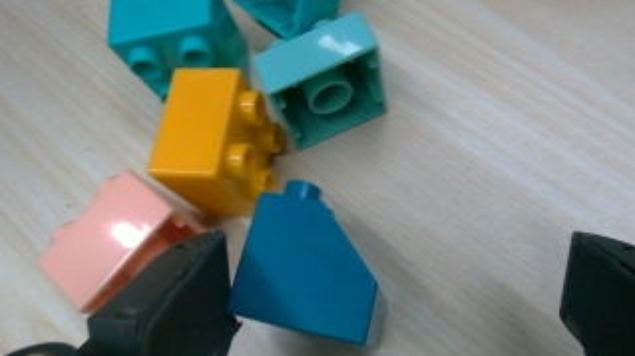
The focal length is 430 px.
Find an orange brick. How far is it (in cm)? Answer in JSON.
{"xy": [206, 152], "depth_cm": 10.8}
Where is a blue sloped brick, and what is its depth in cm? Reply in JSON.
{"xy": [305, 275], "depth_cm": 8.7}
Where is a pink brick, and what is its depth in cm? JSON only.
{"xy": [110, 245], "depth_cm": 10.2}
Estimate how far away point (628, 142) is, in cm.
12.5
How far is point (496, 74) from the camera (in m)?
0.139
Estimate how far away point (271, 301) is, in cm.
8.6
